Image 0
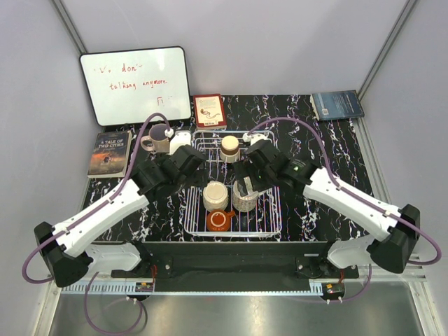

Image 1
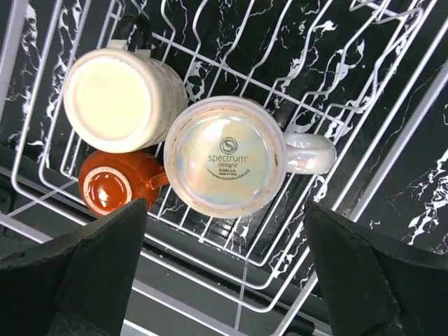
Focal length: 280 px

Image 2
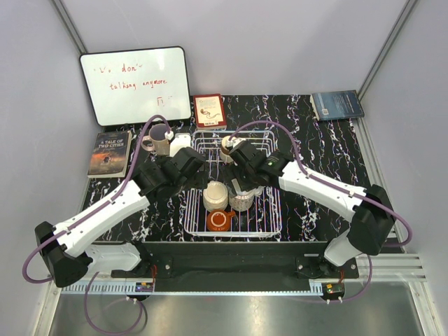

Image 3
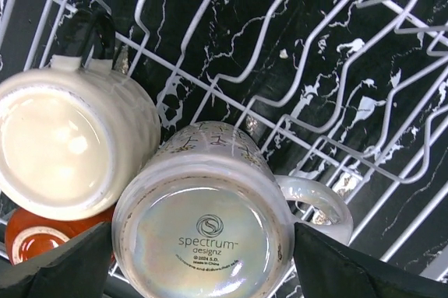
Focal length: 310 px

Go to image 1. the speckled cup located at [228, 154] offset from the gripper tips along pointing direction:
4.8 centimeters
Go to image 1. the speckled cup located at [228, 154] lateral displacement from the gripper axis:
right by 0.3 centimeters
